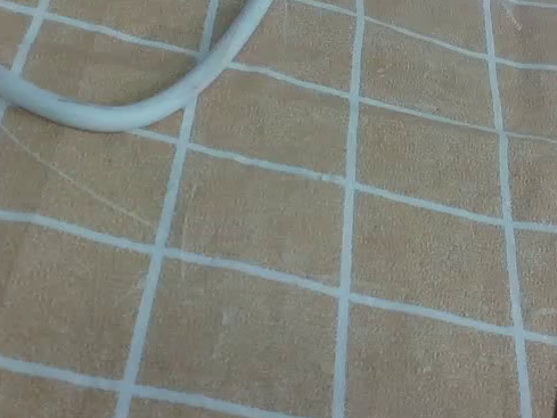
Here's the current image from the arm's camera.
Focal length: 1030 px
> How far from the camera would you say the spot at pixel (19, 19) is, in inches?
11.5
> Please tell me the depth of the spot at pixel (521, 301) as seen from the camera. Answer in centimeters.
27.2
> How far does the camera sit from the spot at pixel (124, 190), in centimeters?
26.1
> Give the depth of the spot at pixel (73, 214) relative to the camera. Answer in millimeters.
252
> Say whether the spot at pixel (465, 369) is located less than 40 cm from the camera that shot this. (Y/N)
Y
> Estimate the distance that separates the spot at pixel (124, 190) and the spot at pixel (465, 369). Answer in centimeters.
9.6
